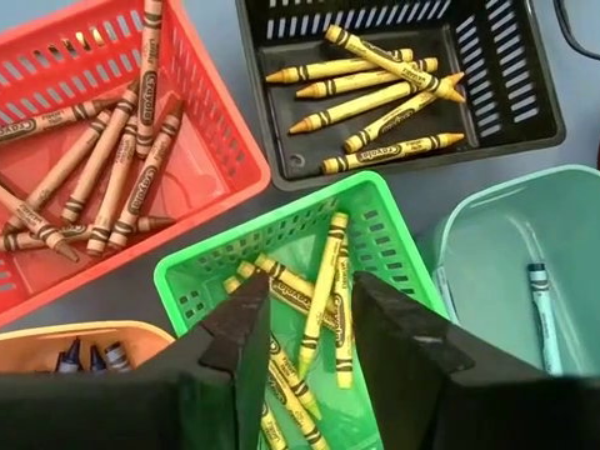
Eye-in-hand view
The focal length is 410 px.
In a straight line, how far is the yellow crayon at (x=364, y=49) from the fingertips, in m? Reply in plain English.
=> I'd put it at 0.183 m.
